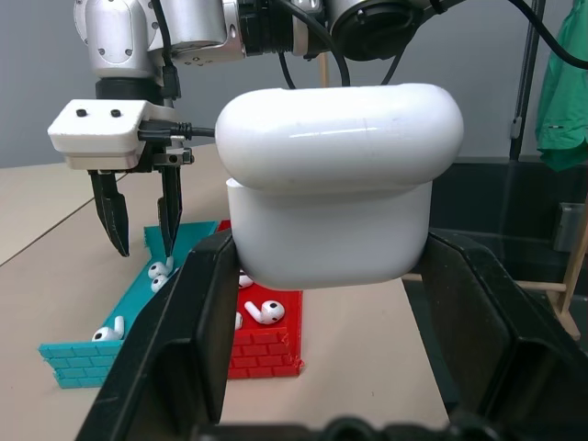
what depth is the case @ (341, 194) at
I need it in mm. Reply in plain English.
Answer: In camera coordinates, the case @ (341, 194) has a depth of 82 millimetres.
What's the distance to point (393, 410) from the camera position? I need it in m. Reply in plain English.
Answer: Point (393, 410) appears at a camera distance of 0.165 metres.
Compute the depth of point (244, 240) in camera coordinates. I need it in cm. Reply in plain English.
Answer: Looking through the camera, point (244, 240) is about 8.8 centimetres away.
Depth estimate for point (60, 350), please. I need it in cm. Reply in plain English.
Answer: Point (60, 350) has a depth from the camera of 18.8 centimetres.
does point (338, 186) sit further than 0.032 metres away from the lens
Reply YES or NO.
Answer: YES
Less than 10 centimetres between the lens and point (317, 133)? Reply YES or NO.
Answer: YES
